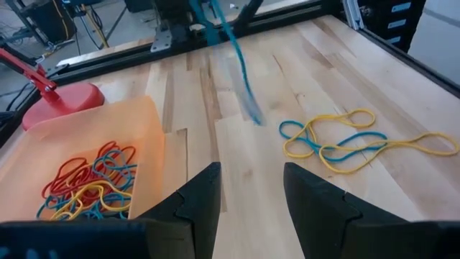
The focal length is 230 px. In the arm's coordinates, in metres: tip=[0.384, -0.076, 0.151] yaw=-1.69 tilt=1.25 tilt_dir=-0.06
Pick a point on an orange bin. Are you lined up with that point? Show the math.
Orange bin: at (67, 137)
Spot straight below the gripper: below the picture
Error right in the picture ≈ -0.283 m
Error up in the picture ≈ 0.196 m
Picture right, in the arm's axes = (cos(yaw), sin(yaw)) = (cos(-1.69), sin(-1.69)) = (-0.119, -0.993)
Picture up, in the arm's axes = (-sin(yaw), cos(yaw)) = (0.993, -0.119)
Move = error right * picture right + error up * picture up = -0.283 * (-0.119, -0.993) + 0.196 * (0.993, -0.119) = (0.228, 0.258) m
Target = tip + move = (0.384, -0.076) + (0.228, 0.258) = (0.612, 0.182) m
Distance to move = sqrt(0.228^2 + 0.258^2) = 0.344 m
Lined up (within 0.02 m)? 0.344 >= 0.02, so no
